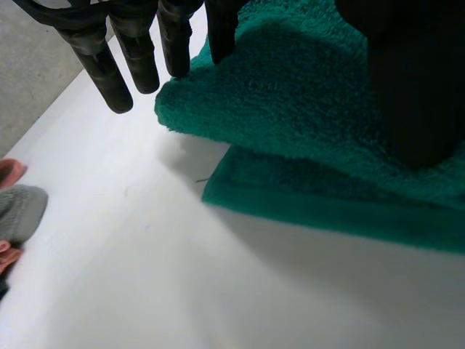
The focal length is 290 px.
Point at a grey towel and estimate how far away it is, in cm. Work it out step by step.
Position in the image: (23, 203)
Edge pixels: (23, 185), (23, 241)
Apparent size = 241 - 185 = 56 px
Physical size ≈ 5.5 cm
Distance from the camera = focal length * physical size / apparent size = 290 * 5.5 / 56 = 28.5 cm
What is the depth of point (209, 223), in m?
0.158
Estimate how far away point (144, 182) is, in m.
0.212
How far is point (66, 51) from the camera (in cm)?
58.3
